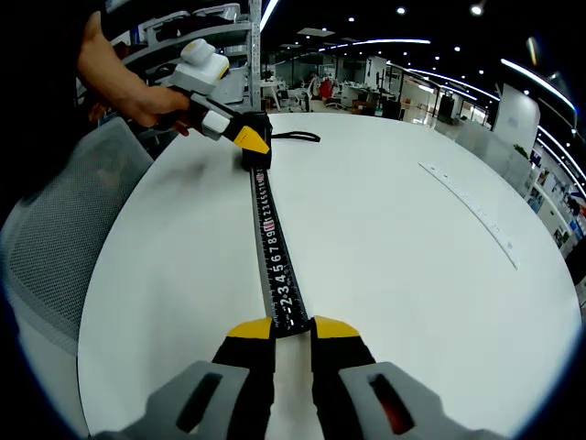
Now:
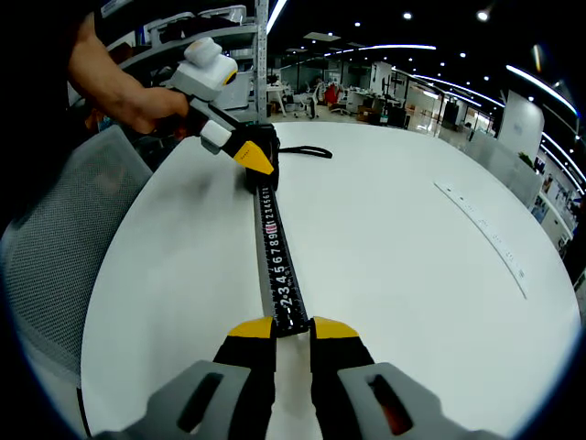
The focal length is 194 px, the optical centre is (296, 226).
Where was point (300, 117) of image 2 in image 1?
[295, 111]
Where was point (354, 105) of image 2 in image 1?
[349, 100]
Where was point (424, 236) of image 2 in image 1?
[410, 209]
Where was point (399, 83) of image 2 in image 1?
[394, 78]
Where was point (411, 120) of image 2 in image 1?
[406, 113]
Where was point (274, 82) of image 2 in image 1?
[268, 78]
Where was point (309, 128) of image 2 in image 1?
[302, 119]
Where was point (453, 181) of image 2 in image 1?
[442, 165]
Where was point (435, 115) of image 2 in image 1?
[430, 108]
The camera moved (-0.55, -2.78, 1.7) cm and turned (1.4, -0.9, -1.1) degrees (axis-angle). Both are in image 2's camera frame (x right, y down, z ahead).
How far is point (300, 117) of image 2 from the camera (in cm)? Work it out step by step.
Match in image 1: (295, 111)
Lens distortion: too large to triangulate
Depth by eye ~ 366.4 cm
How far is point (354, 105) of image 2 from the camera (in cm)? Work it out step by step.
Match in image 1: (349, 100)
Lens distortion: too large to triangulate
Depth by eye ~ 413.0 cm
